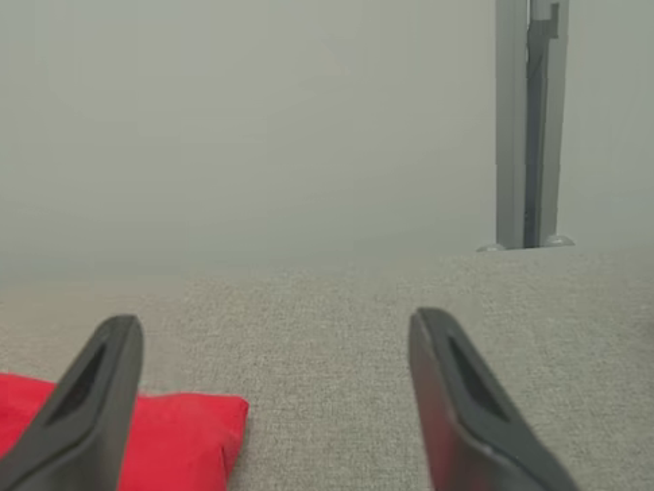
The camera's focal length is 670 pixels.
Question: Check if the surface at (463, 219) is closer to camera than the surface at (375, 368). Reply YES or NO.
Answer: NO

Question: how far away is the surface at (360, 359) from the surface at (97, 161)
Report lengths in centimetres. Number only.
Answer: 55.3

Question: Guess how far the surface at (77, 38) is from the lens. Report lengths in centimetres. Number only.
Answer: 76.2

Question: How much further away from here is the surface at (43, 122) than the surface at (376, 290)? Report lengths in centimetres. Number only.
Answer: 33.5

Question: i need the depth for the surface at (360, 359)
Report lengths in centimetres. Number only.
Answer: 38.9

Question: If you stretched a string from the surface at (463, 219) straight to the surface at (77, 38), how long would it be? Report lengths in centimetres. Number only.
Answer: 50.0

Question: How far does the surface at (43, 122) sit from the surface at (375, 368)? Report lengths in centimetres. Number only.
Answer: 60.8

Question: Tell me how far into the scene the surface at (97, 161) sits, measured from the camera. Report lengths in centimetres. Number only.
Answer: 81.6

